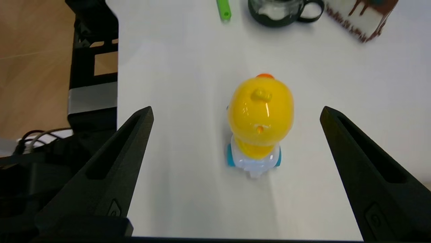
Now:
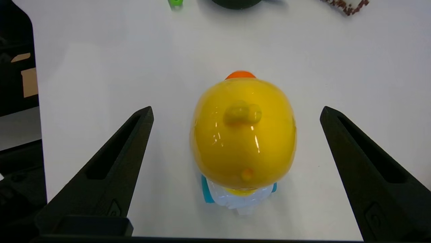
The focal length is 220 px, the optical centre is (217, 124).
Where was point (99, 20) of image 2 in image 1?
[167, 25]
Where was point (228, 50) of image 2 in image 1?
[260, 59]
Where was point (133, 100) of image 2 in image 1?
[185, 87]
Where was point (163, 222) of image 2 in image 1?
[196, 175]
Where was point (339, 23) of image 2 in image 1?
[354, 47]
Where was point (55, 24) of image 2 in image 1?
[136, 25]
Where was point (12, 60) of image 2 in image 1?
[90, 46]
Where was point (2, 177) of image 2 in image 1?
[72, 133]
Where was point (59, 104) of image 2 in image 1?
[133, 82]
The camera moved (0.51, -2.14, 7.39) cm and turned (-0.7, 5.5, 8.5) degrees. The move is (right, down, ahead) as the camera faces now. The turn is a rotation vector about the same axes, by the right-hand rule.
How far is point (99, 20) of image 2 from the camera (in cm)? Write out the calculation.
In image 1: (167, 25)
Lens distortion: small
Without the rotation = (167, 25) rotated by (0.7, -5.5, -8.5) degrees = (129, 29)
Parallax in x = 129 - 99 = 30 px
Pixels from centre = 129 - 217 = -88 px
Depth = (focal length * move right - pixels from centre * move ahead) / parallax = (220 * 0.51 - (-88) * 7.39) / 30 = (112.2 - (-650.32)) / 30 = 762.52 / 30 = 25.4 cm
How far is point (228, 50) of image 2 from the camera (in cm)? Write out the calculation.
In image 1: (260, 59)
Lens distortion: small
Without the rotation = (260, 59) rotated by (0.7, -5.5, -8.5) degrees = (228, 53)
Parallax in y = 53 - 50 = 3 px, too small to triangulate
Depth ≈ 24.5 cm
